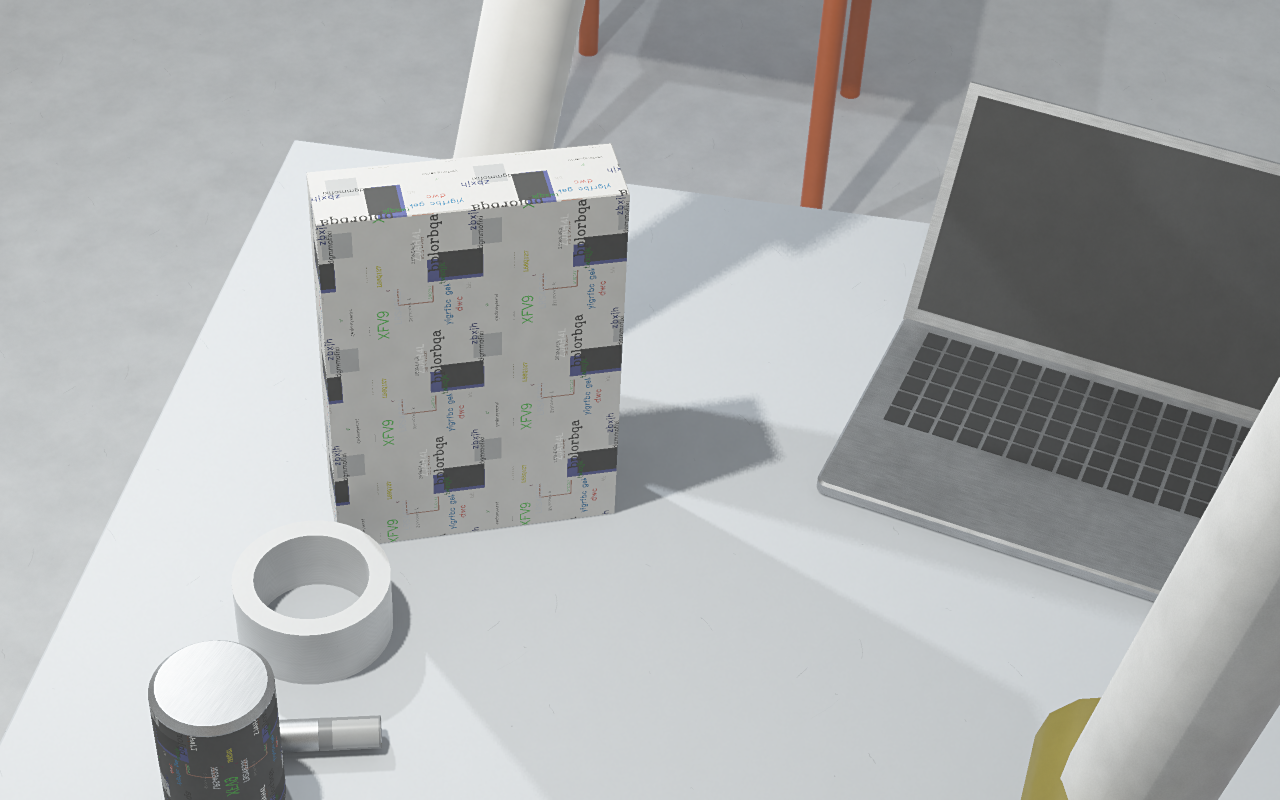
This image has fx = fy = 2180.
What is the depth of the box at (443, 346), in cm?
143.2
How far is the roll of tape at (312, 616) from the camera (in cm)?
152.1
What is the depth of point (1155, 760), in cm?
112.0
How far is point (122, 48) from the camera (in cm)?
307.9
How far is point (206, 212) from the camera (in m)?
2.806
